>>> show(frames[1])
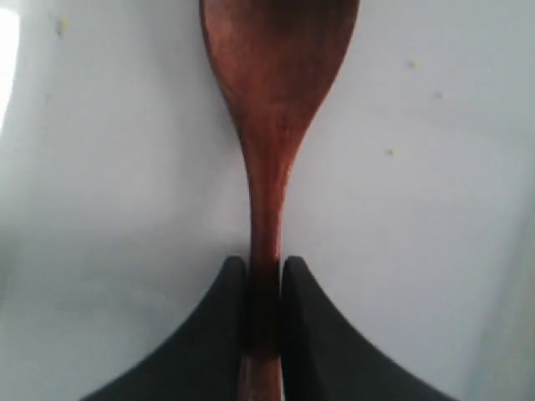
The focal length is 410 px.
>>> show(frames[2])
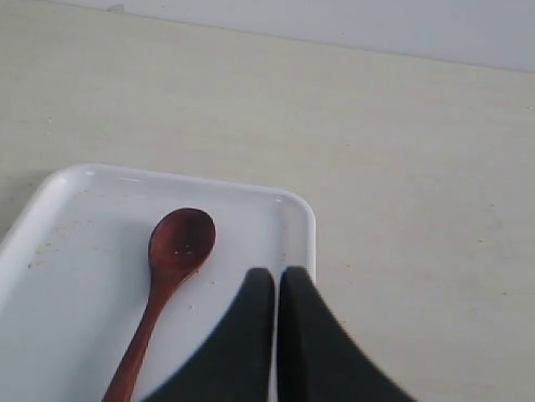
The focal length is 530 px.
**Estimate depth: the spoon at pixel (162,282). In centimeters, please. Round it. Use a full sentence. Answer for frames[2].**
The spoon at pixel (162,282) lies at roughly 33 centimetres from the camera.

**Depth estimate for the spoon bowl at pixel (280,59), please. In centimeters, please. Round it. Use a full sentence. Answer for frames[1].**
The distance between the lens and the spoon bowl at pixel (280,59) is 11 centimetres.

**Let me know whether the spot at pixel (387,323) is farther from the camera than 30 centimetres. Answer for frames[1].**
no

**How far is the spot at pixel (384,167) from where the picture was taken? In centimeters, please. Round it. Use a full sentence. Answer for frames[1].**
Measured from the camera, the spot at pixel (384,167) is 13 centimetres away.

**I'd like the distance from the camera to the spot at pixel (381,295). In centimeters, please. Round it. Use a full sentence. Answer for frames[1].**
From the lens, the spot at pixel (381,295) is about 14 centimetres away.

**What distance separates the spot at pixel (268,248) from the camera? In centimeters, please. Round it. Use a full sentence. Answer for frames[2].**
The camera's distance to the spot at pixel (268,248) comes out to 38 centimetres.

